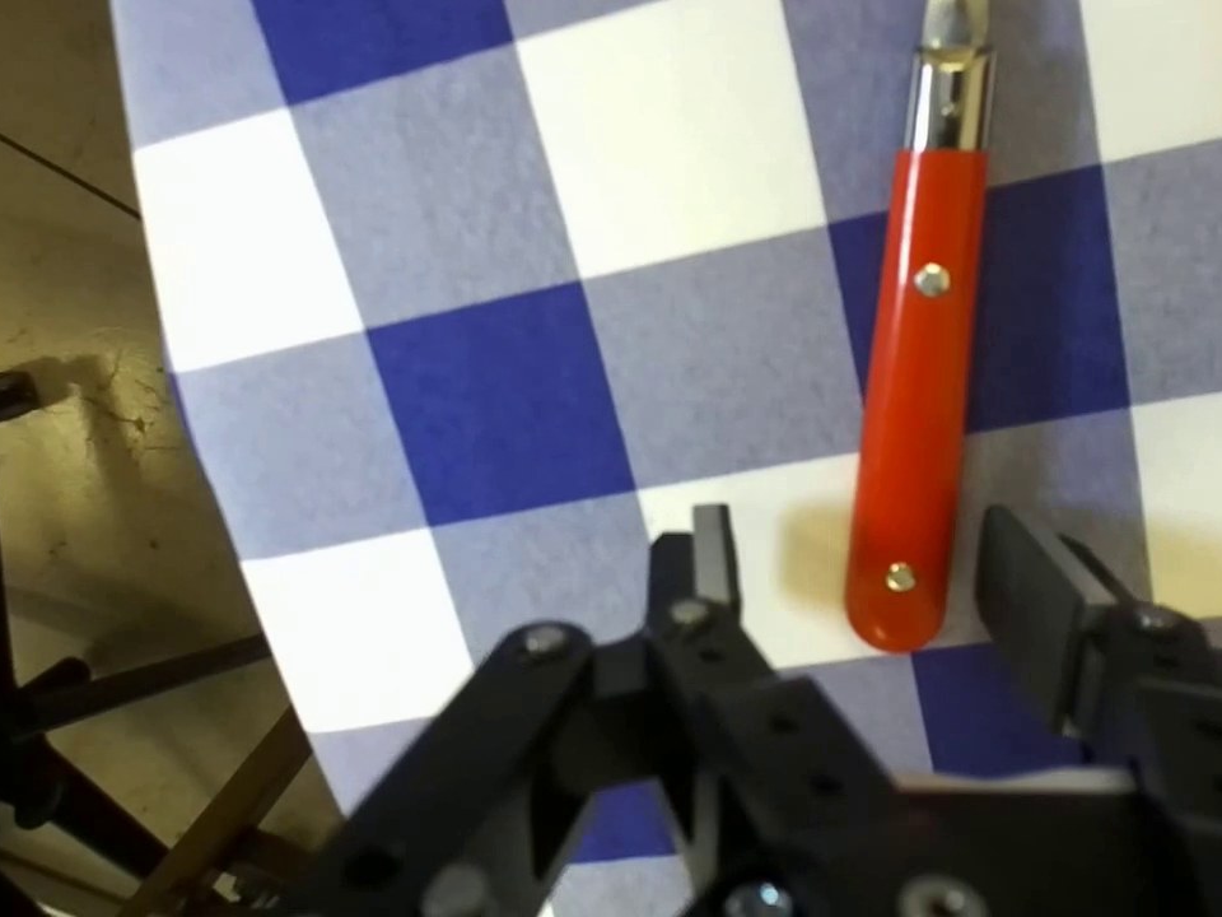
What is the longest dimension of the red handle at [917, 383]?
3 in
